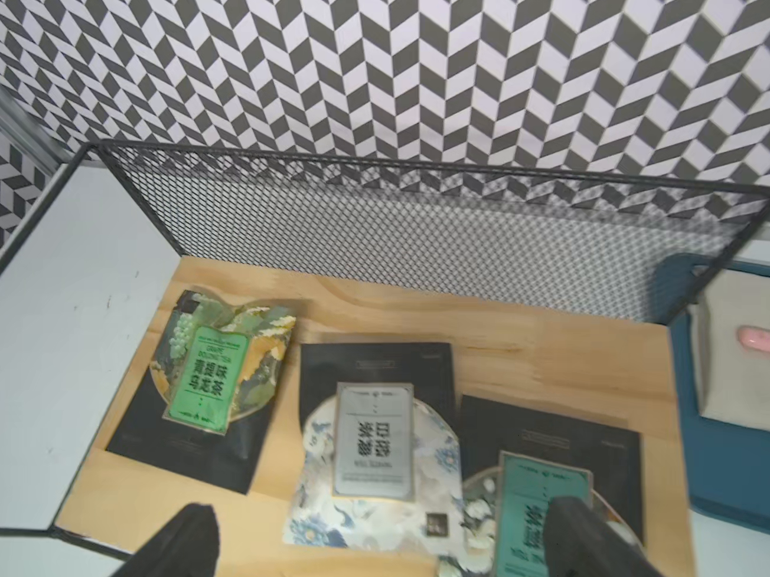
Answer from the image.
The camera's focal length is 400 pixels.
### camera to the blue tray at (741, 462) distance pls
326 mm

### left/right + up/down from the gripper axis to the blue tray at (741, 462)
322 mm to the right, 181 mm down

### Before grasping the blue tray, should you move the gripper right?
Yep

